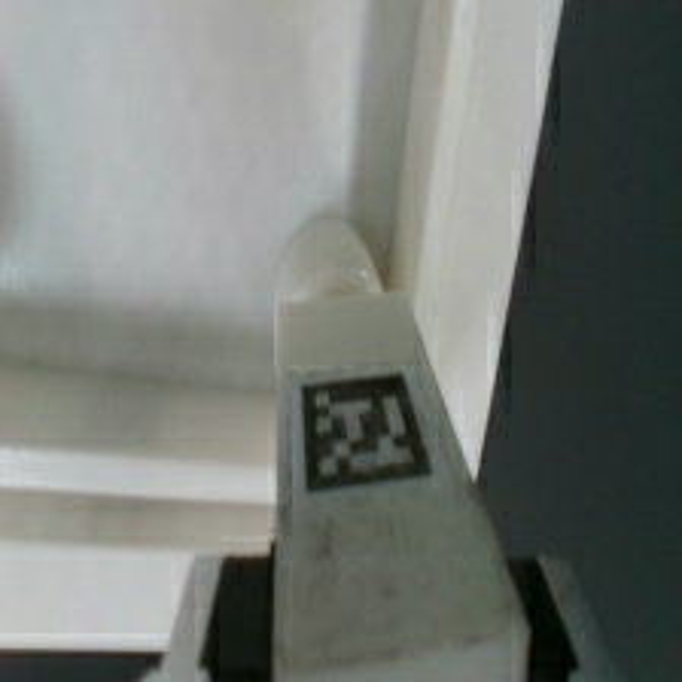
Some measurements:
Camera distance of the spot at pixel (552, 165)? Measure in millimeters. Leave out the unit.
156
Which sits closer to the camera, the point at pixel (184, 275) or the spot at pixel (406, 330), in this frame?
spot at pixel (406, 330)
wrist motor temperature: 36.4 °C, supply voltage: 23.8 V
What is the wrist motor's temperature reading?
36.4 °C
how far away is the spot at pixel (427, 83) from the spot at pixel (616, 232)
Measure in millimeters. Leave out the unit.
84
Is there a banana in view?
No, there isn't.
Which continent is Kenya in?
Kenya is in Africa.
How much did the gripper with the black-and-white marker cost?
I can't tell the gripper's price from a photo.
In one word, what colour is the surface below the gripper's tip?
White
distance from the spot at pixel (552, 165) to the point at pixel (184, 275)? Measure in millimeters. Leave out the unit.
117
